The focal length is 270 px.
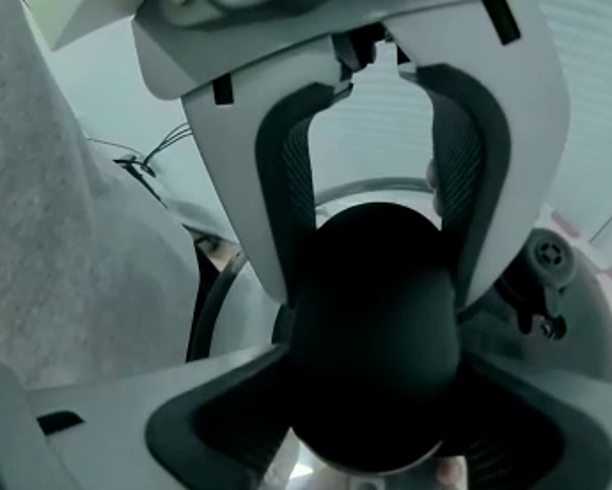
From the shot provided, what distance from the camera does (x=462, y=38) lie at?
0.054 meters

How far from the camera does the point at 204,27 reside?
0.065 meters

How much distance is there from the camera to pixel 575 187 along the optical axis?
1.165 feet

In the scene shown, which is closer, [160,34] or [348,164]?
[160,34]

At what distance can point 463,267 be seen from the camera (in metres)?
0.093

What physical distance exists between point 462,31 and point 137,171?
59.50 inches

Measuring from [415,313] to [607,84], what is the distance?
47.9 cm

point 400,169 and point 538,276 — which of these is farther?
point 400,169

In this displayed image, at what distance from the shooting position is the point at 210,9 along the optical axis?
58 mm

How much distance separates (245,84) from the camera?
0.078 metres

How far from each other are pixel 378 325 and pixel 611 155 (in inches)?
22.11

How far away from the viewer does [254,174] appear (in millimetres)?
98

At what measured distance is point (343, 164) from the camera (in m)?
0.630

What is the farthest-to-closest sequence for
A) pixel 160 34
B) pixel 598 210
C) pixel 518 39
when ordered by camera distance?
pixel 598 210 → pixel 160 34 → pixel 518 39

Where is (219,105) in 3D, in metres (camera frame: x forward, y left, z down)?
(0.085, 0.031, -0.046)

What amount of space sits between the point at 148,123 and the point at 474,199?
3.561ft

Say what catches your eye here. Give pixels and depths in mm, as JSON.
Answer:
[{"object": "knob", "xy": [371, 332], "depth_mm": 82}]

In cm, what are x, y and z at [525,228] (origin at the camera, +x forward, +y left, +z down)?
(7.9, -8.2, -0.5)
